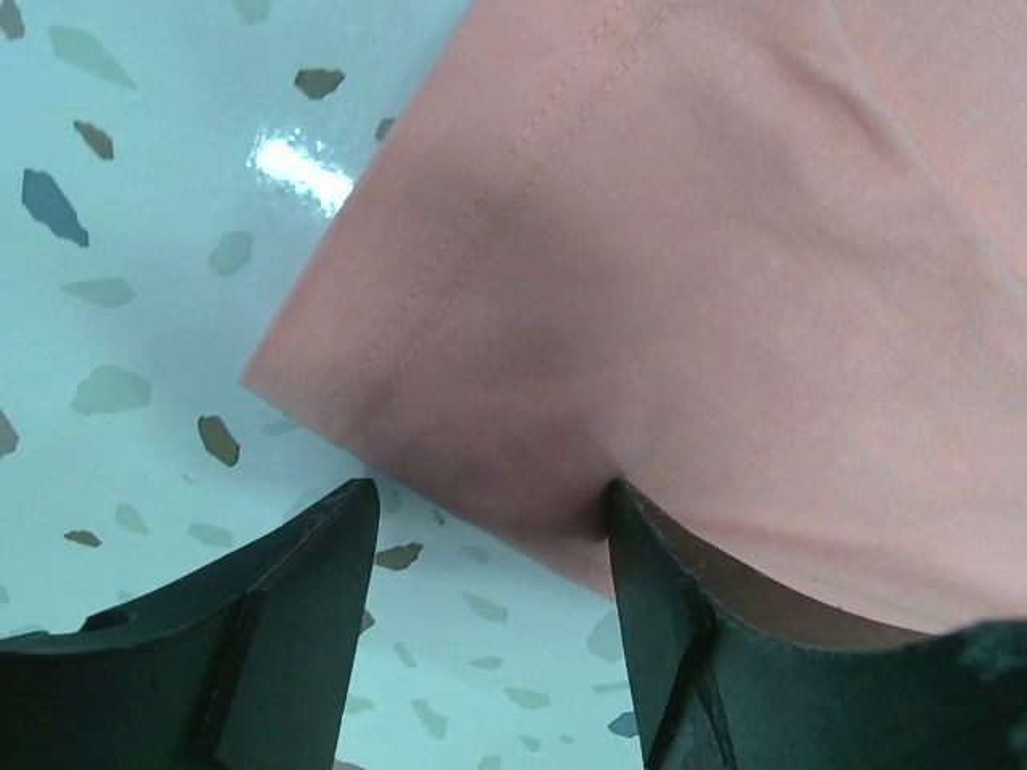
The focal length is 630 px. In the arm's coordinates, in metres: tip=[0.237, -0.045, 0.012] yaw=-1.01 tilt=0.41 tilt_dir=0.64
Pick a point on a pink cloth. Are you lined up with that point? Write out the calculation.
Pink cloth: at (690, 247)
Going straight down, the gripper lands at: (490, 487)
Offset right in the image ≈ 0.041 m
Offset up in the image ≈ 0.058 m
Image right, in the arm's axes = (cos(yaw), sin(yaw)) = (cos(-1.01), sin(-1.01)) = (0.532, -0.847)
Image up, in the arm's axes = (-sin(yaw), cos(yaw)) = (0.847, 0.532)
Move = offset right × image right + offset up × image up = 0.041 × (0.532, -0.847) + 0.058 × (0.847, 0.532) = (0.071, -0.004) m
New position = tip + move = (0.237, -0.045) + (0.071, -0.004) = (0.308, -0.049) m
Distance to move = √(0.071² + (-0.004)²) = 0.071 m
Lined up (within 0.02 m)? 0.071 ≥ 0.02, so no
